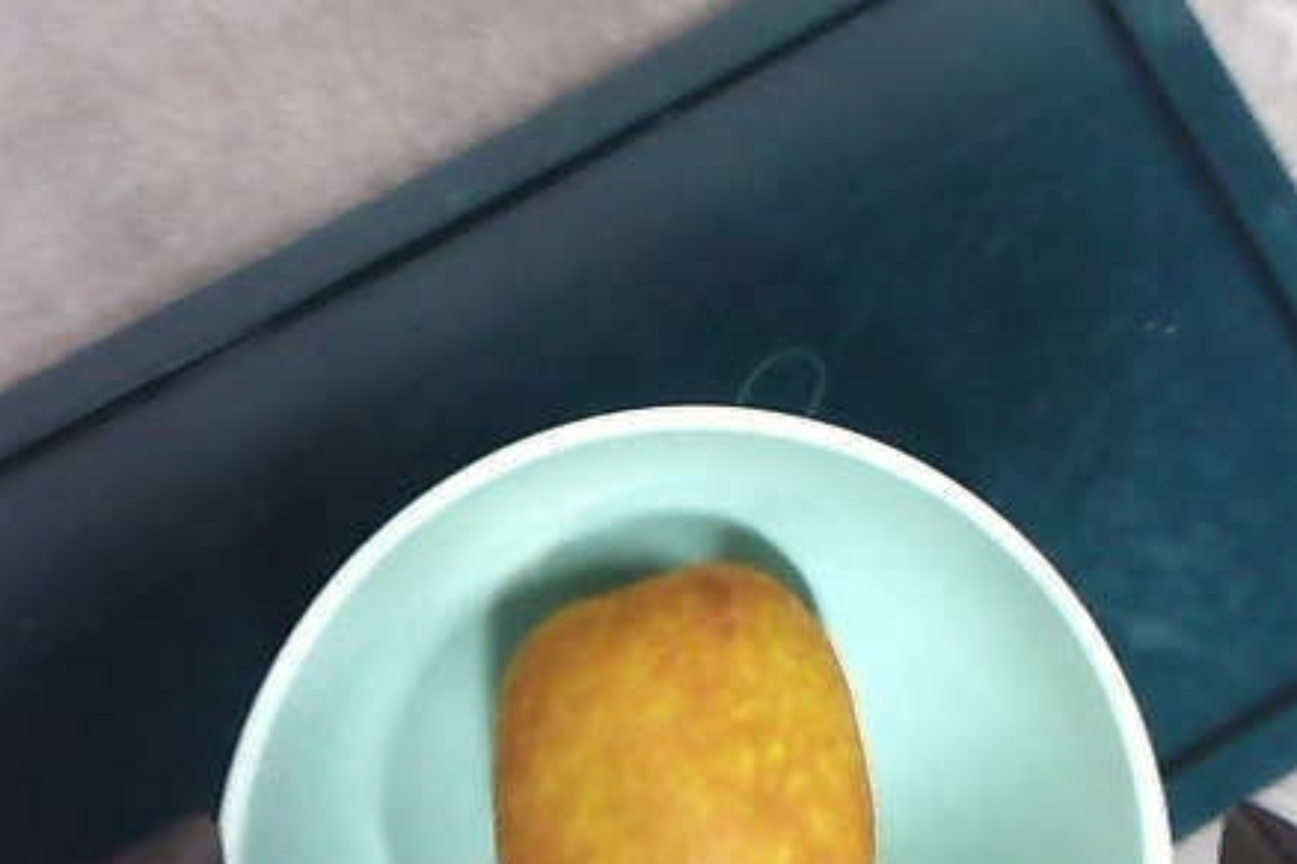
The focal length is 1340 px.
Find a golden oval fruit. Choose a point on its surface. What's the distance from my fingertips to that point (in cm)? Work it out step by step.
Where the fingertips would meet: pixel (740, 847), depth ~ 12.3 cm
Golden oval fruit: pixel (681, 806), depth ~ 18.8 cm
Ahead = object depth - fingertip depth = 18.8 - 12.3 = 6.5 cm
Right of the fingertips ~ -0.8 cm
Down from the fingertips ~ 1.0 cm
Distance = sqrt(ahead**2 + right**2 + down**2) = sqrt(6.5**2 + (-0.8)**2 + 1.0**2) = 6.6 cm
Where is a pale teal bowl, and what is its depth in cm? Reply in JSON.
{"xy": [1040, 788], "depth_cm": 19.5}
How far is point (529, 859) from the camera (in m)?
0.192
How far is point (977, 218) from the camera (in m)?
0.244
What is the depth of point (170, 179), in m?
0.241
